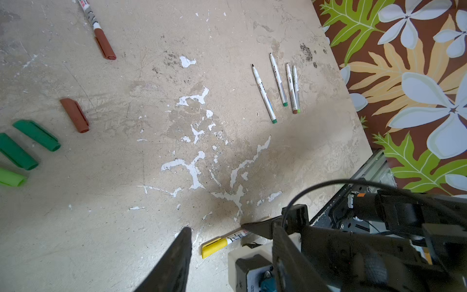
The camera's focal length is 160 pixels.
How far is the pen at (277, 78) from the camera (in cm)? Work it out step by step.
True span ≈ 13.1 cm
Edges: (270, 53), (286, 106)
Apparent span = √((286 - 270)² + (106 - 53)²) = 55 px
Depth = focal length · true span / apparent span = 160 · 13.1 / 55 = 38.1 cm
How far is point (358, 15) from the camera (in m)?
0.548
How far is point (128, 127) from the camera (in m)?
0.236
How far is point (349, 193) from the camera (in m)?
0.440
